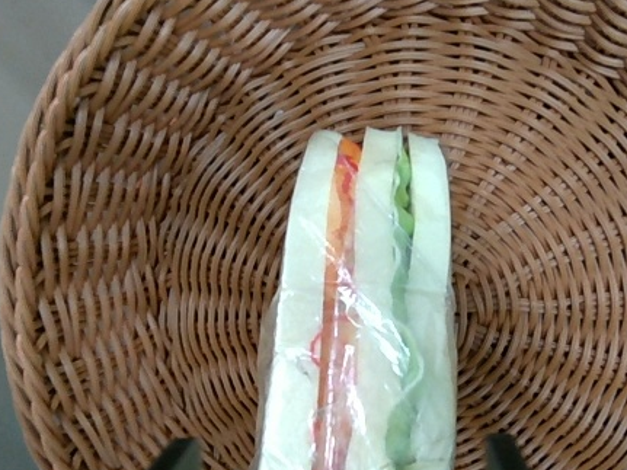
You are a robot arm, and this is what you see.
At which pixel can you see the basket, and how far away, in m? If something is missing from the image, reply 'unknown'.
(610,176), 0.208 m
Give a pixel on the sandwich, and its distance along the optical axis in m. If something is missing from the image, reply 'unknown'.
(361,380), 0.147 m
